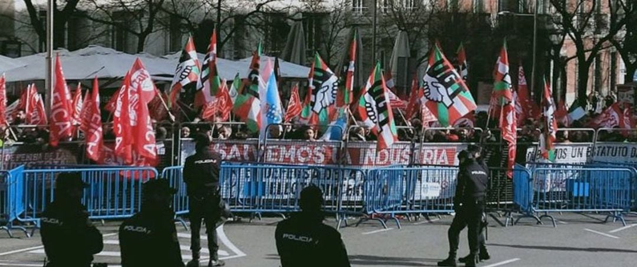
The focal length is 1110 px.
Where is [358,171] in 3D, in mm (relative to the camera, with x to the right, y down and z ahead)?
(614, 582, 16797)

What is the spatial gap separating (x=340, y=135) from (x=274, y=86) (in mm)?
1524

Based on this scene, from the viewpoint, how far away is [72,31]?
5159cm

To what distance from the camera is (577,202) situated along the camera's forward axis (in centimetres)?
1778

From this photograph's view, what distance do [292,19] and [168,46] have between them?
13.3 m

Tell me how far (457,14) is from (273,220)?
33966 mm

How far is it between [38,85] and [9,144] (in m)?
14.2

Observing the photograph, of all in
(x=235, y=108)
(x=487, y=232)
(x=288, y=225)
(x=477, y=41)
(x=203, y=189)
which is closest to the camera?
(x=288, y=225)

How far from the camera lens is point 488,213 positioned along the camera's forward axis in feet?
57.2

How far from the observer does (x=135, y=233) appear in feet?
23.7

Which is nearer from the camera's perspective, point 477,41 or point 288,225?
point 288,225

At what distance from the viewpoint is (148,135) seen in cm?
1588

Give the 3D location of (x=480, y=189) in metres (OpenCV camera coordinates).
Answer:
(1.86, 0.64, 12.68)

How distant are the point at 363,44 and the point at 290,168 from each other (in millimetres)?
37517

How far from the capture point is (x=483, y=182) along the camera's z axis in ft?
42.0

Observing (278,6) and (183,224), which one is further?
(278,6)

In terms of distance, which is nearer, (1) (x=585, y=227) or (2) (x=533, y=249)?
(2) (x=533, y=249)

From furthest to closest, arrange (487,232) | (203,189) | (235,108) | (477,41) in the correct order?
(477,41)
(235,108)
(487,232)
(203,189)

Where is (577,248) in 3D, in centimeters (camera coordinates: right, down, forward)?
(339, 151, 1451)

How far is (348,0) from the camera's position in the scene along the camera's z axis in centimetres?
5369

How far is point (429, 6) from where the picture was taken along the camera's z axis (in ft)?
172

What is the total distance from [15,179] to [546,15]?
140 ft

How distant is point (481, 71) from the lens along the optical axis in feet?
176
